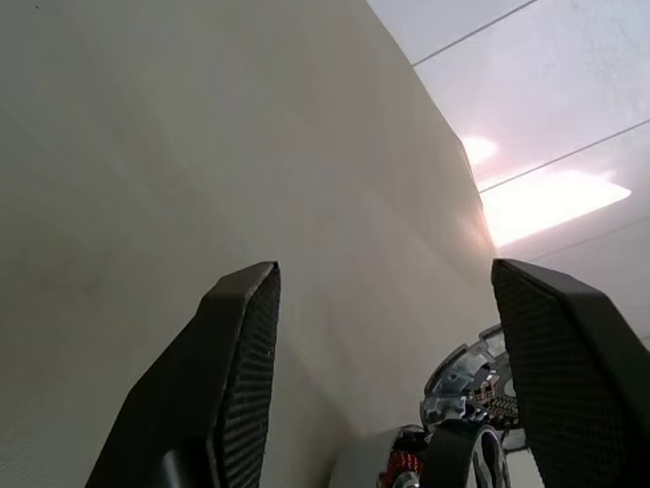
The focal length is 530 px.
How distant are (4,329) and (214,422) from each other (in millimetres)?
86

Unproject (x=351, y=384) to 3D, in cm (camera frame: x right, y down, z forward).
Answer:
(1.3, 6.9, 25.8)

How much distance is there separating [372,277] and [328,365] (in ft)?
0.333

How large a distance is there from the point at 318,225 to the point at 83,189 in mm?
153

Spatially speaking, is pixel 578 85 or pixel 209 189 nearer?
pixel 209 189

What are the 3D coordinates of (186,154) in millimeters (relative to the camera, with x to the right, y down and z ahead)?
(-56, -36, 210)

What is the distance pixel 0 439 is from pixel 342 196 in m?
0.257

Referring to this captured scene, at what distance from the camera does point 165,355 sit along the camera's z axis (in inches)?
2.84

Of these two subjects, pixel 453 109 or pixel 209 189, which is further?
pixel 453 109

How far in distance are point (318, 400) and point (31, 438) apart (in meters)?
0.129

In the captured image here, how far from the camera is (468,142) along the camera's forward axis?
2.725ft

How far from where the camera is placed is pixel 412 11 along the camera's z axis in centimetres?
65.0

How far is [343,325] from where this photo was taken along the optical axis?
0.276 metres

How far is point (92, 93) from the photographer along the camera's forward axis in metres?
0.176

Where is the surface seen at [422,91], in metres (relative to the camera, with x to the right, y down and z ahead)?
(0.140, -0.222, 0.744)

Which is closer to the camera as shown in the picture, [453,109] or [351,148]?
[351,148]

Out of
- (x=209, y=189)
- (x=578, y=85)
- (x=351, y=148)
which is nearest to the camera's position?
(x=209, y=189)

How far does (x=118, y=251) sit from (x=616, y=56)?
2.605ft

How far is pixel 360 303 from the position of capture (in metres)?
0.304

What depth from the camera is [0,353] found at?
12.0 centimetres

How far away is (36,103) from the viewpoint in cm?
15.5

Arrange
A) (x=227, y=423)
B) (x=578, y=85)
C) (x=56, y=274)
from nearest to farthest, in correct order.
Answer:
(x=227, y=423) < (x=56, y=274) < (x=578, y=85)

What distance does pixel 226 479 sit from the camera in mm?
65
